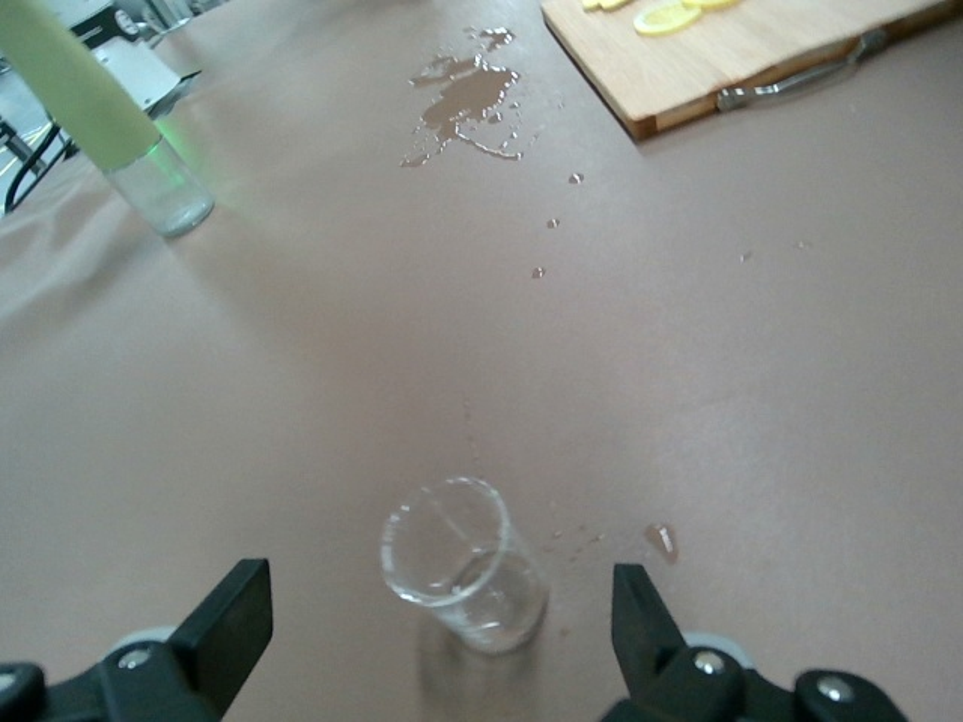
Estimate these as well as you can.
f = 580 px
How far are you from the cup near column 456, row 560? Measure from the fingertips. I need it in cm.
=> Roughly 10.2 centimetres
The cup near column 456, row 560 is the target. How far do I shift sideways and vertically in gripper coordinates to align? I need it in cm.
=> Left: 0.1 centimetres, down: 4.0 centimetres
